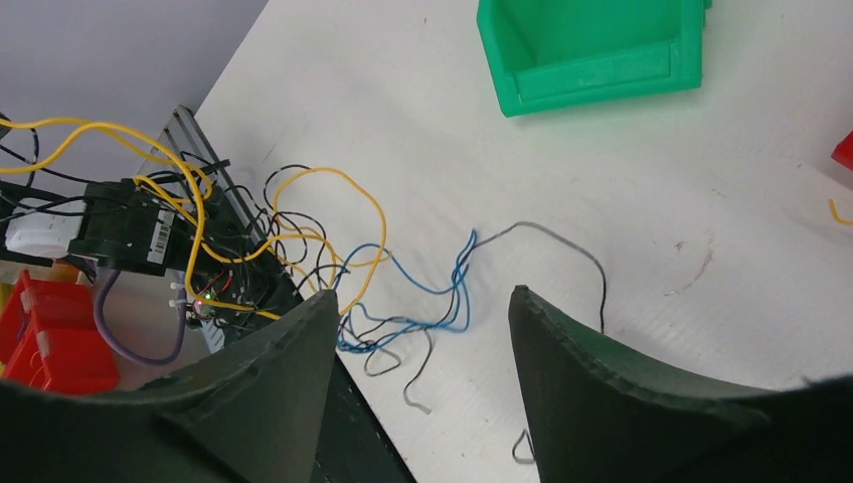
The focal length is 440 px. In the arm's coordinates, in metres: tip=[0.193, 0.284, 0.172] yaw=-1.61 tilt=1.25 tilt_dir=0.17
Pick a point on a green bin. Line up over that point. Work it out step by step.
Green bin: at (590, 59)
Going straight down, the gripper lands at: (560, 337)
Offset right in the picture ~ 0.049 m
Offset up in the picture ~ 0.157 m
Picture right, in the arm's axes = (cos(yaw), sin(yaw)) = (cos(-1.61), sin(-1.61)) = (-0.039, -0.999)
Picture up, in the arm's axes = (-sin(yaw), cos(yaw)) = (0.999, -0.039)
Move = offset right * picture right + offset up * picture up = 0.049 * (-0.039, -0.999) + 0.157 * (0.999, -0.039) = (0.155, -0.055) m
New position = tip + move = (0.193, 0.284) + (0.155, -0.055) = (0.348, 0.229) m
Length of the move = sqrt(0.155**2 + (-0.055)**2) = 0.164 m
Lined up to begin with (within 0.02 m)? 0.164 >= 0.02, so no
